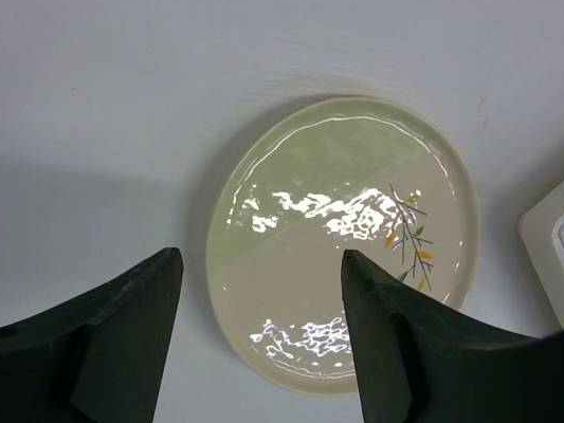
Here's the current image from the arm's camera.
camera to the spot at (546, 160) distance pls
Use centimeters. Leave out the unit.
35.4

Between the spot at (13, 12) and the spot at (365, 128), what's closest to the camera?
spot at (13, 12)

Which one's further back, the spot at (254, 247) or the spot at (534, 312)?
spot at (534, 312)

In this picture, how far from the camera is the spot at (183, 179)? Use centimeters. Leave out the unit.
26.4

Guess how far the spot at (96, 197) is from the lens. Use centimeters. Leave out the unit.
24.9

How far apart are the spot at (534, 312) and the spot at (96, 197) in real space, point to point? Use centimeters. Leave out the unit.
37.9

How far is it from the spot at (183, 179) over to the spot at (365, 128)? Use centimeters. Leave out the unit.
12.5

